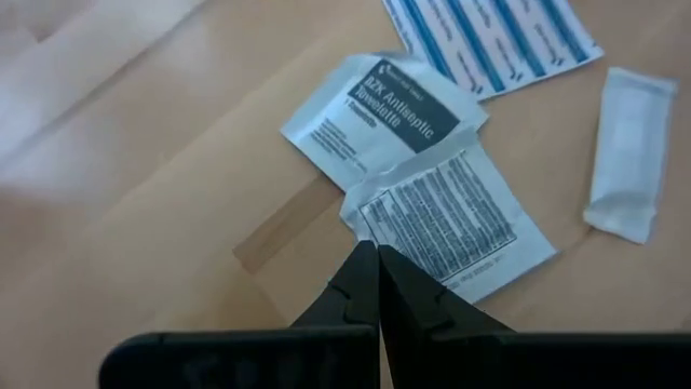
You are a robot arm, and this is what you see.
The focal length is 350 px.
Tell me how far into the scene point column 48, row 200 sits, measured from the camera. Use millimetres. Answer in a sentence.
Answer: The z-distance from the camera to point column 48, row 200 is 131 mm.
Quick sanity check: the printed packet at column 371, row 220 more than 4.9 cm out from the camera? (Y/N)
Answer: Y
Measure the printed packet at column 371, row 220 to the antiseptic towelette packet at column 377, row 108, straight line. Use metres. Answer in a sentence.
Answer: The direct distance between the printed packet at column 371, row 220 and the antiseptic towelette packet at column 377, row 108 works out to 0.041 m.
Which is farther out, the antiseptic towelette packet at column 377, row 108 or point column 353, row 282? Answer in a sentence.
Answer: Depth comparison of the antiseptic towelette packet at column 377, row 108 and point column 353, row 282: the farther is the antiseptic towelette packet at column 377, row 108.
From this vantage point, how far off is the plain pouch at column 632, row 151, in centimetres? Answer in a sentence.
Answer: Looking through the camera, the plain pouch at column 632, row 151 is about 11.7 cm away.
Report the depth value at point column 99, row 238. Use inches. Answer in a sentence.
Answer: In camera coordinates, point column 99, row 238 has a depth of 4.9 in.
